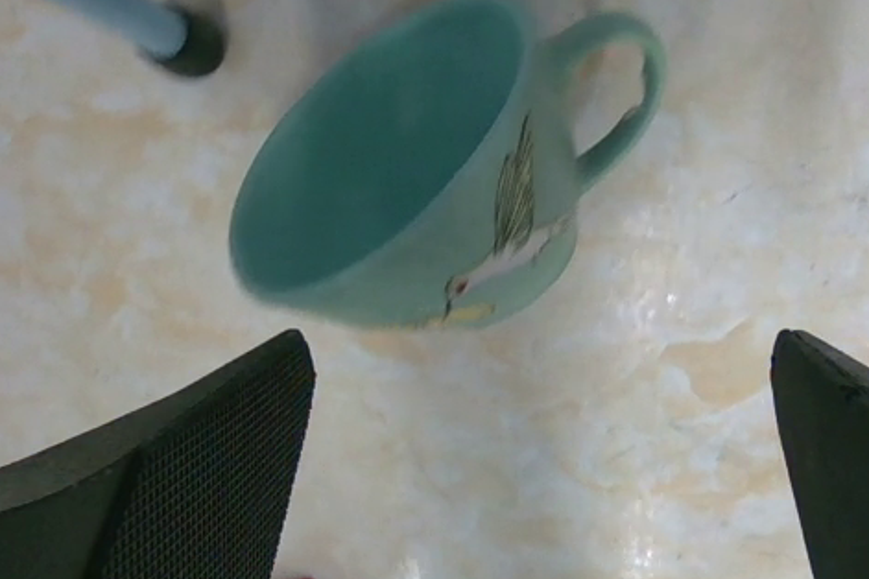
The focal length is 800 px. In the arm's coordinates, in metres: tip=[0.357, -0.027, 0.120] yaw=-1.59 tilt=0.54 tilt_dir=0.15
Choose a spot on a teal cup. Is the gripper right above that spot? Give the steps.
Teal cup: at (421, 161)
Going straight down, the gripper lands at: (561, 260)
Gap right in the image ≈ -0.040 m
Gap up in the image ≈ 0.018 m
Image right, in the arm's axes = (cos(yaw), sin(yaw)) = (cos(-1.59), sin(-1.59)) = (-0.019, -1.000)
Image up, in the arm's axes = (-sin(yaw), cos(yaw)) = (1.000, -0.019)
Move = gap right · image right + gap up · image up = -0.040 · (-0.019, -1.000) + 0.018 · (1.000, -0.019) = (0.019, 0.040) m
Goal = tip + move = (0.357, -0.027) + (0.019, 0.040) = (0.376, 0.013) m
Length of the move = √(0.019² + 0.040²) = 0.044 m
Lined up (within 0.02 m)? 0.044 ≥ 0.02, so no
